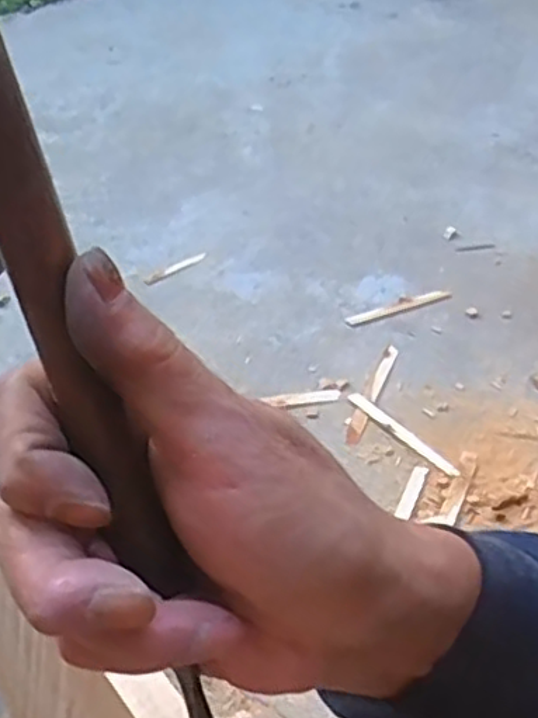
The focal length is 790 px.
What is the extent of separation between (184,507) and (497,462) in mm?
1018

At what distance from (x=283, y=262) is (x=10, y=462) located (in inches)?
54.44

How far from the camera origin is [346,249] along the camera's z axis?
1589 millimetres

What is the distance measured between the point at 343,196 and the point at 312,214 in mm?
92

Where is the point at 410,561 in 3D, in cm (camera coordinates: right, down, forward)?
(4.1, 5.9, 23.1)

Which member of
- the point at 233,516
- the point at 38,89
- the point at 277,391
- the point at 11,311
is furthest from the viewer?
the point at 38,89

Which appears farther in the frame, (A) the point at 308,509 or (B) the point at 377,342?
(B) the point at 377,342

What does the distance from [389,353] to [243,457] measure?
3.788 feet

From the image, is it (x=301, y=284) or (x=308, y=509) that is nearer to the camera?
(x=308, y=509)

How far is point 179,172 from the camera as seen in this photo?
187.5cm

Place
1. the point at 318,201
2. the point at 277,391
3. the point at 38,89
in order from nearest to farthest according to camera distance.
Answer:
the point at 277,391 < the point at 318,201 < the point at 38,89

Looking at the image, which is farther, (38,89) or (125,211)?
(38,89)

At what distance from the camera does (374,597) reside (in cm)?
21.9

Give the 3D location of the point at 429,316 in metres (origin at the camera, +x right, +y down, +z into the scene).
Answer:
(0.283, -0.075, 1.398)

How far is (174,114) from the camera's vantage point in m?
2.156

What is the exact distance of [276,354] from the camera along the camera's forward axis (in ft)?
4.504

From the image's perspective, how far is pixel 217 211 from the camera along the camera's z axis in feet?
5.651

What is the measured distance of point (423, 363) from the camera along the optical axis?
4.287ft

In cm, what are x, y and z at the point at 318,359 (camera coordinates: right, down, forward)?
(8.4, 0.0, 134.8)

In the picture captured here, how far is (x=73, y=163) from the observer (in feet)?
6.656

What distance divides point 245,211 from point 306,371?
51.6cm

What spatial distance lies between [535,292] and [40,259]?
136.6 centimetres

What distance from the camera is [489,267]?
1.508m
